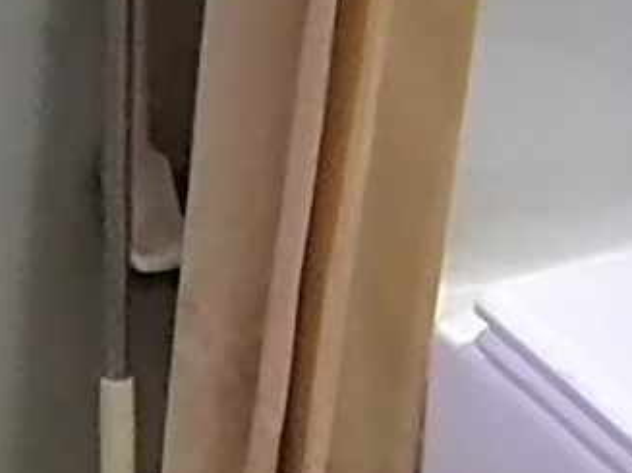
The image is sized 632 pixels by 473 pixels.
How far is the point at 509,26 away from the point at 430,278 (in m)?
0.370

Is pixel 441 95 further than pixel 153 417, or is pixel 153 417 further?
pixel 153 417

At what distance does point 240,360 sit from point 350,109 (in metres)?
0.192

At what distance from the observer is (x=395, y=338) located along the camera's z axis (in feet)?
2.795

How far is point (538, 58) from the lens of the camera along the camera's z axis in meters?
1.160

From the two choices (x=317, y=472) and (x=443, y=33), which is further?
(x=317, y=472)

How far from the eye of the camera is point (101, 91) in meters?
0.835

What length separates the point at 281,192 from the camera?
79.1cm

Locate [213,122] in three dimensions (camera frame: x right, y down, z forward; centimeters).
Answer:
(-6.3, -7.1, 78.5)

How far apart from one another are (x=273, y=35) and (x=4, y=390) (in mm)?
402

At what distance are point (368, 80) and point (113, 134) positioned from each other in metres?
0.189

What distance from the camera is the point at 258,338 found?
2.770ft

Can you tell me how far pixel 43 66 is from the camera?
2.743 feet

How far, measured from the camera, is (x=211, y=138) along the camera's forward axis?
0.788 metres

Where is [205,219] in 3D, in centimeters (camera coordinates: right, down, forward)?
(-7.1, -1.1, 81.7)

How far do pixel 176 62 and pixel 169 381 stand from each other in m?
0.219

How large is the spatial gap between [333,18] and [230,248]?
0.168 metres

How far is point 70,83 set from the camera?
33.06 inches

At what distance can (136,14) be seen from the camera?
0.813m

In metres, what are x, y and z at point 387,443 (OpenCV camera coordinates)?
(0.048, 0.142, 0.886)

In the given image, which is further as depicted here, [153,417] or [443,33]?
[153,417]
